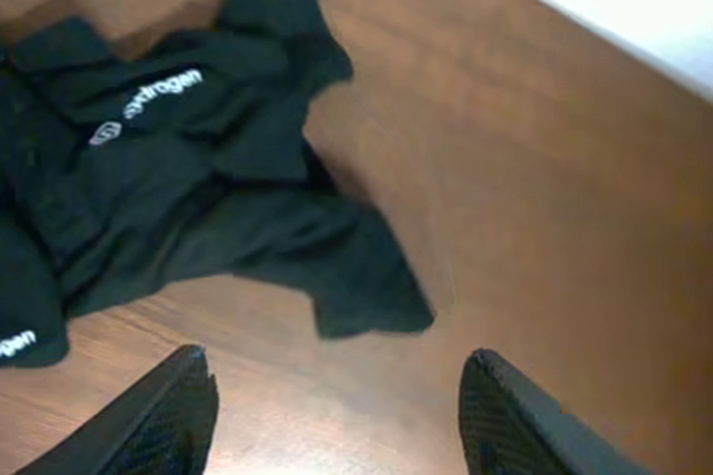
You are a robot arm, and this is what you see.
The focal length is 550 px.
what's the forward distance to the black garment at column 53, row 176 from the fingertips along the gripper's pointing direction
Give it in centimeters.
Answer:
Around 26 cm to go.
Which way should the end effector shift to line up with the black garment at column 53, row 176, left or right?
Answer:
Left, no doubt.
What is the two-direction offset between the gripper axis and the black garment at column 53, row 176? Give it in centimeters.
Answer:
You'd move 19 cm to the left and 8 cm down.
